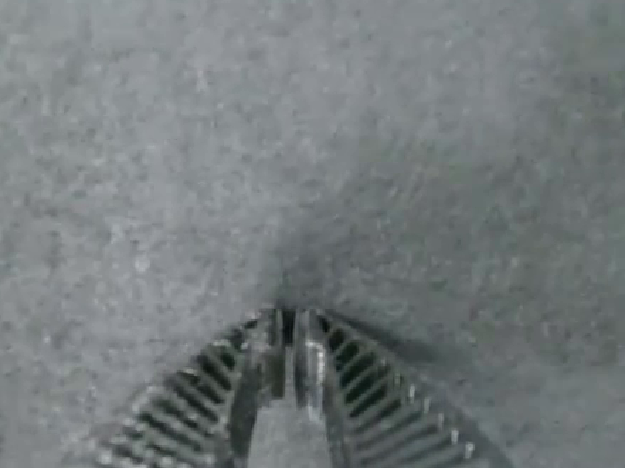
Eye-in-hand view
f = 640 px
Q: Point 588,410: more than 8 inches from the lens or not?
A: no
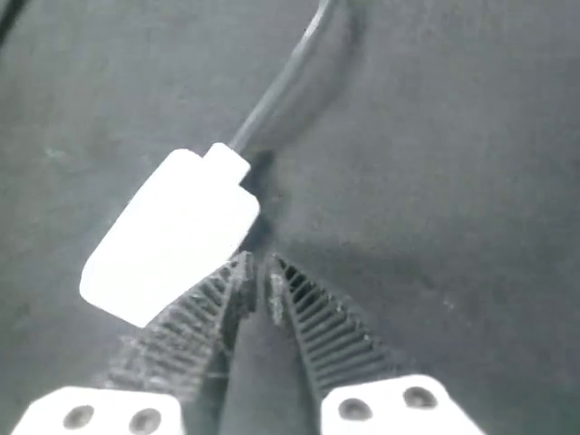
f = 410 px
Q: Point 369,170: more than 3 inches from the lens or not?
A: yes
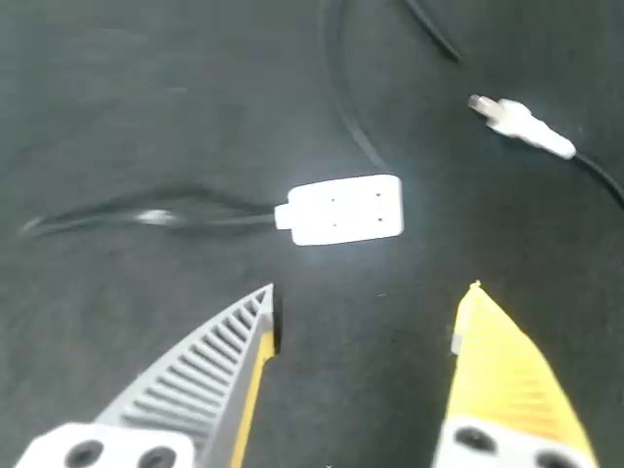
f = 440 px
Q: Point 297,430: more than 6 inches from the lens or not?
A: yes
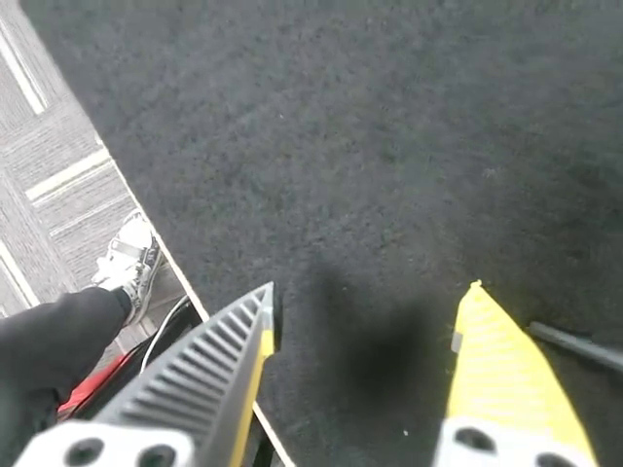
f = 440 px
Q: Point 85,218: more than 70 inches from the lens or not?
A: no
